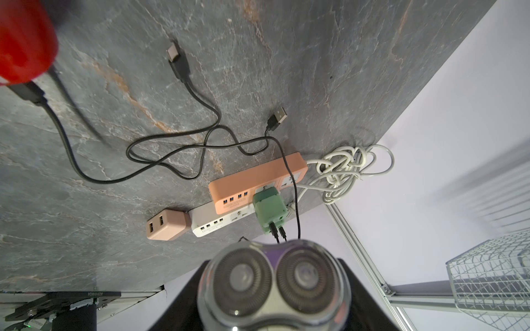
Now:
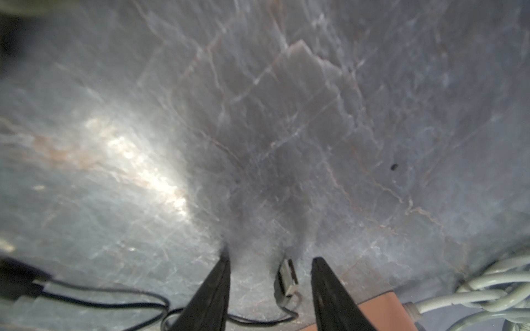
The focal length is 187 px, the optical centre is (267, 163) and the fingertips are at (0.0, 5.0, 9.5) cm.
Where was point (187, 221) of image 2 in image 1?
[262, 68]
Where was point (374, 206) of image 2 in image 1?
[317, 94]
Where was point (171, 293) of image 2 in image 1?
[225, 111]
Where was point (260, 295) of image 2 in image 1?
[256, 130]
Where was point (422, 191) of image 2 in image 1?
[332, 94]
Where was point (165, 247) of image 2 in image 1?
[245, 79]
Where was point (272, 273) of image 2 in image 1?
[268, 117]
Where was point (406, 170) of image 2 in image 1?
[333, 81]
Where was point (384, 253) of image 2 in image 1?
[308, 124]
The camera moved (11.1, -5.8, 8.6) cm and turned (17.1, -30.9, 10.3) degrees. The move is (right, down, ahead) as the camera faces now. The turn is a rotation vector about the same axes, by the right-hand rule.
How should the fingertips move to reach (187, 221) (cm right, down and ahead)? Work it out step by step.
Match in image 1: (262, 68)
Lens distortion: small
With the camera's turn undone = (262, 68) rotated by (-17.1, 30.9, -10.3) degrees = (354, 118)
Disparity in x = 354 - 187 = 167 px
Pixels from centre = 354 - 267 = 87 px
Depth = (focal length * move right - pixels from centre * move ahead) / disparity = (187 * 11.1 - 87 * 8.6) / 167 = (2075.7 - 748.2) / 167 = 1327.5 / 167 = 7.9 cm
Right of the camera: about -3.4 cm
Down from the camera: about 2.3 cm
Offset = (right, down, depth) - fingertips = (-3.4, 2.3, 7.9) - (0.0, 5.0, 9.5) = (-3.4, -2.7, -1.6) cm
Between the fingers? no
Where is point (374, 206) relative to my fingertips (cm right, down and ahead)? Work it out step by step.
Match in image 1: (317, 94)
Lens distortion: small, but non-square pixels can throw off triangulation
Estimated depth: about 9.8 cm
Right of the camera: about 5.6 cm
Down from the camera: about 2.1 cm
Offset = (right, down, depth) - fingertips = (5.6, 2.1, 9.8) - (0.0, 5.0, 9.5) = (5.6, -2.9, 0.3) cm
Between the fingers? no
